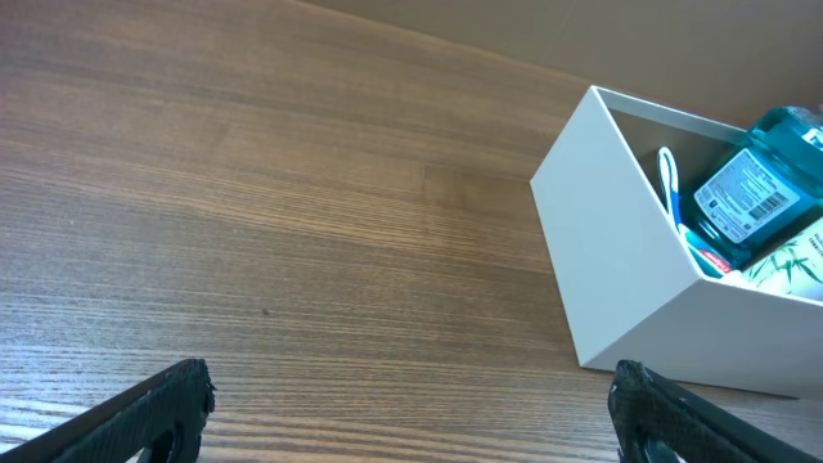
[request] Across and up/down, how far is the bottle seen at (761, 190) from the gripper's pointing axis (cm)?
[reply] right by 27, down by 4
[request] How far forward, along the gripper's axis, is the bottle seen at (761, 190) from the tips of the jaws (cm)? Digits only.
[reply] 23
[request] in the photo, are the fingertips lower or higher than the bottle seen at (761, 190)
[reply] lower
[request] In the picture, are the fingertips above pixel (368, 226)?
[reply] no
